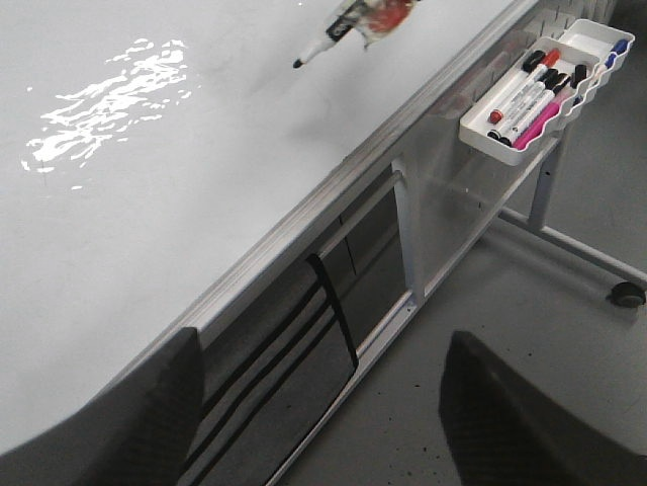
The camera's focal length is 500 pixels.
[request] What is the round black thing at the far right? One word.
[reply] Castor
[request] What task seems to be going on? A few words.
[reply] Writing on a whiteboard
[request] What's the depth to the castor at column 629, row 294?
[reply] Close to 1115 mm.
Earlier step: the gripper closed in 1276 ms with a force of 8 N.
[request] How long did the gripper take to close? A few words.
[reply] 1276 ms
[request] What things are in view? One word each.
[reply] Whiteboard, markers, tray, castor, floor
